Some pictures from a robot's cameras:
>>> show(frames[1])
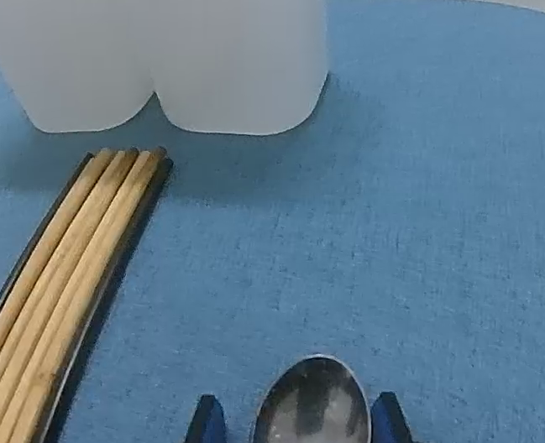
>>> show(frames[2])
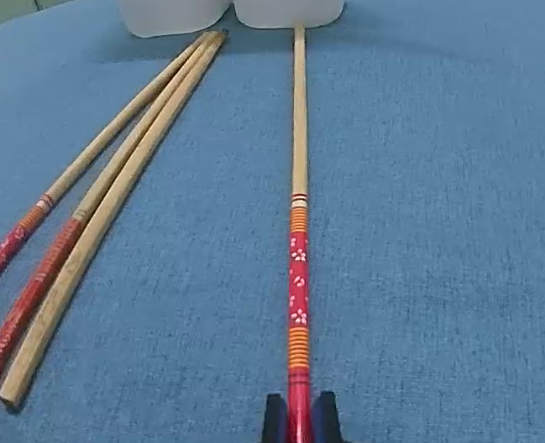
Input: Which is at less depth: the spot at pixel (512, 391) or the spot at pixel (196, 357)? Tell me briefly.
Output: The spot at pixel (512, 391) is closest.
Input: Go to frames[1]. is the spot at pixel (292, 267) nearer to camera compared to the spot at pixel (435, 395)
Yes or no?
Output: No
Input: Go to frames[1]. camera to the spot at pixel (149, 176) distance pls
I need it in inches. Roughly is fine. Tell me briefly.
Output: The depth is 7 in.
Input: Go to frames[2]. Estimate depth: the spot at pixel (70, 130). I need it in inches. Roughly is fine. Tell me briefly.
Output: Roughly 10 in.
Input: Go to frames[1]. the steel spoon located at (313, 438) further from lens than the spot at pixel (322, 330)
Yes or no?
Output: No
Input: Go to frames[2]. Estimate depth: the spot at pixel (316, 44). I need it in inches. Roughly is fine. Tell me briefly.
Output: That's 11 in.
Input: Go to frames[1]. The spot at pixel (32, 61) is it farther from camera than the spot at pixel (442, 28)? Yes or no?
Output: No
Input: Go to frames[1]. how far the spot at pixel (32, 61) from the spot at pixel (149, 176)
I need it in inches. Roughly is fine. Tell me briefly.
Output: That's roughly 3 in.
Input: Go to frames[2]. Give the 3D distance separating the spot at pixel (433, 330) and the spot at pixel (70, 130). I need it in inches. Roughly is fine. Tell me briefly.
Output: I get 8 in.
